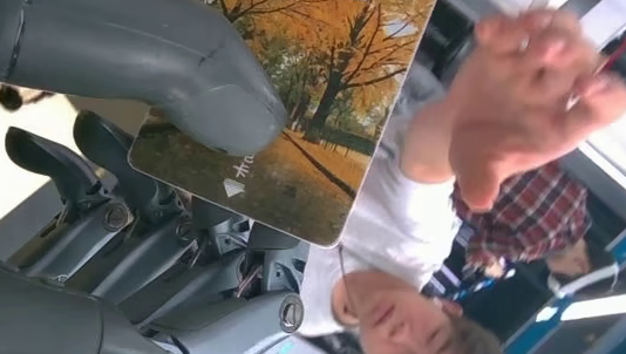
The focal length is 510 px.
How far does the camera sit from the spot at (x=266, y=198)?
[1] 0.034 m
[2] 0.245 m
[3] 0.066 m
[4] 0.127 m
4
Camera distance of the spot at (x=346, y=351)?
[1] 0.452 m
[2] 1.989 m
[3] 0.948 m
2
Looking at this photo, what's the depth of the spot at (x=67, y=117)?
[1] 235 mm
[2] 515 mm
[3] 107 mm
2
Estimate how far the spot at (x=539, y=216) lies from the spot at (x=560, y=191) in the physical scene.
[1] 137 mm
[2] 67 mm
1
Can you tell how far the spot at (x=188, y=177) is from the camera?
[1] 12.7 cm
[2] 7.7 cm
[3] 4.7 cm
1
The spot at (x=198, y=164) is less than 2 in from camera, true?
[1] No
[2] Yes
1
